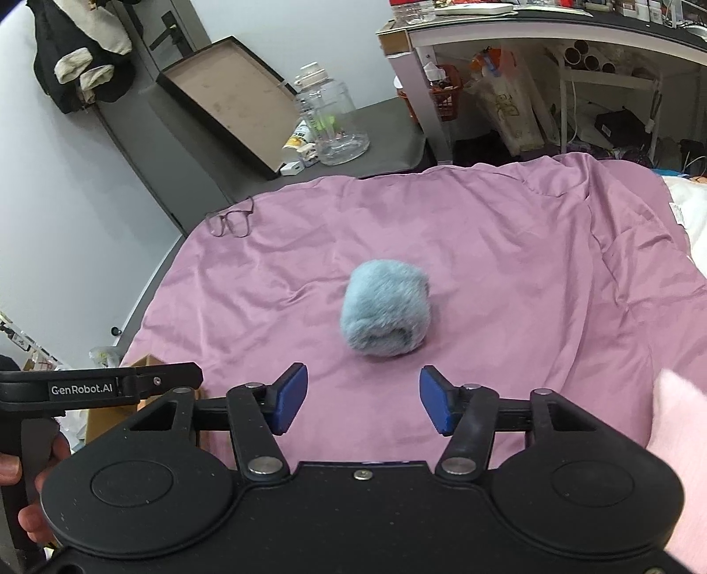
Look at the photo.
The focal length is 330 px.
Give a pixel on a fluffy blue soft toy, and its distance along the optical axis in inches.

column 385, row 308, 10.4 inches

